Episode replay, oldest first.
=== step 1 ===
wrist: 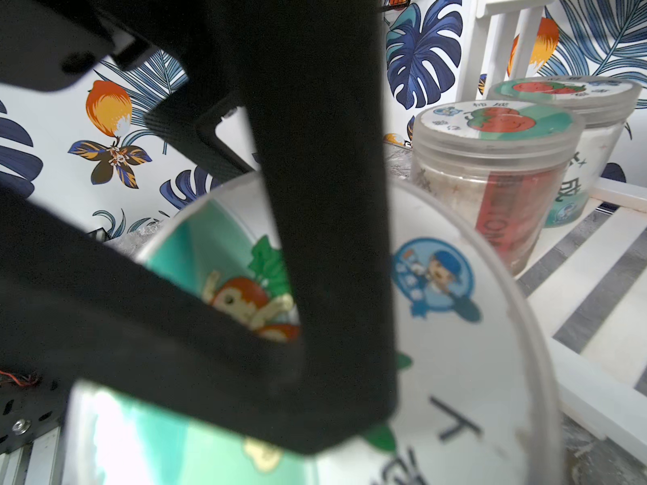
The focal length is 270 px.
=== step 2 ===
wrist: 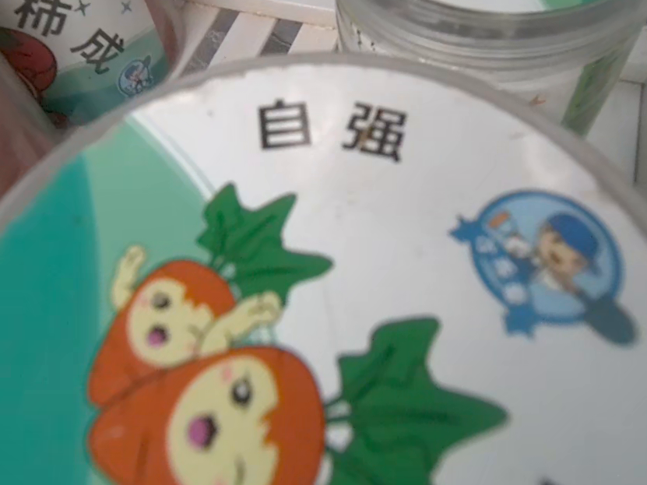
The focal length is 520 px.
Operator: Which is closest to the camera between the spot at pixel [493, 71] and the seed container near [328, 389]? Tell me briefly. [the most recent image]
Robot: Going with the seed container near [328, 389].
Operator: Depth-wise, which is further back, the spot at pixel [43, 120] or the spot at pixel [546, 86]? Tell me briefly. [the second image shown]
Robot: My answer is the spot at pixel [43, 120].
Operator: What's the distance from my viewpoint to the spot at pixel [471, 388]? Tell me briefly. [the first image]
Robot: It's 62 millimeters away.
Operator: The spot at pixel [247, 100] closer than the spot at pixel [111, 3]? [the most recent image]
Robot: Yes.
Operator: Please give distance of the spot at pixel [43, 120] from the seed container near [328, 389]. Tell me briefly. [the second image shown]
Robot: Somewhere around 164 millimeters.
